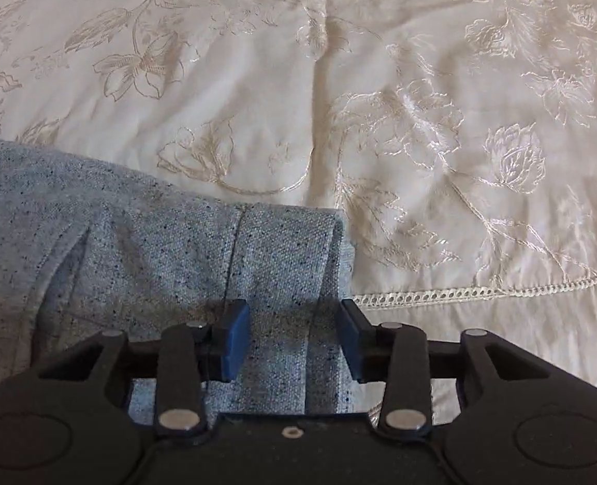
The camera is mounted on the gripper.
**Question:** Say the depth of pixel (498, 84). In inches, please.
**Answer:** 9.6 in.

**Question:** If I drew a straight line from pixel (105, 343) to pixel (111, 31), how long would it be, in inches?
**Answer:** 10.9 in.

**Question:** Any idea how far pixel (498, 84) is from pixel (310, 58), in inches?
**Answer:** 5.7 in.

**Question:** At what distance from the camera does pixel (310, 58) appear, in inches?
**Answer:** 9.4 in.

